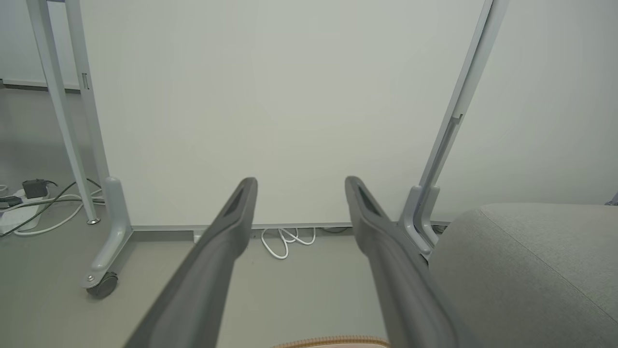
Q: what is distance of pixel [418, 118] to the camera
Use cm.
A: 72.6
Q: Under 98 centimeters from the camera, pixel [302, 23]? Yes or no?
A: Yes.
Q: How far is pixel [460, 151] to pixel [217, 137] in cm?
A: 79.3
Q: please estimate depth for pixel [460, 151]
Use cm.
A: 81.1
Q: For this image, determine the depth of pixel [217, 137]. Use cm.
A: 63.6
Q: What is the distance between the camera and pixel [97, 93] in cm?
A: 53.6
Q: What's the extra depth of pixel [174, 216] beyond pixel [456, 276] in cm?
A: 16.6
